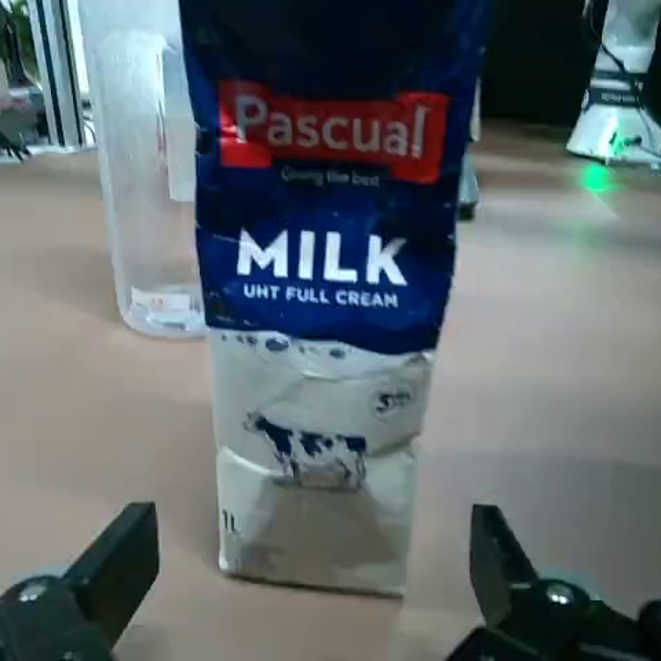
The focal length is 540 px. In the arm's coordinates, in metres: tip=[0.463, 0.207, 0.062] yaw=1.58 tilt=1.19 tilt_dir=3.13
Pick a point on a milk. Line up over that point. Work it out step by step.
Milk: pixel (328, 305)
Spot straight below the gripper: (311, 638)
Gap right in the picture: about 0.000 m
Gap up in the picture: about 0.018 m
Picture right, in the arm's axes = (cos(yaw), sin(yaw)) = (cos(1.58), sin(1.58)) = (-0.009, 1.000)
Picture up, in the arm's axes = (-sin(yaw), cos(yaw)) = (-1.000, -0.009)
Move = gap right * picture right + gap up * picture up = 0.000 * (-0.009, 1.000) + 0.018 * (-1.000, -0.009) = (-0.018, 0.000) m
Goal = tip + move = (0.463, 0.207) + (-0.018, 0.000) = (0.445, 0.207) m
Length of the move = sqrt((-0.018)^2 + 0.000^2) = 0.018 m
Lined up before the move (within 0.02 m)? 0.018 < 0.02, so yes
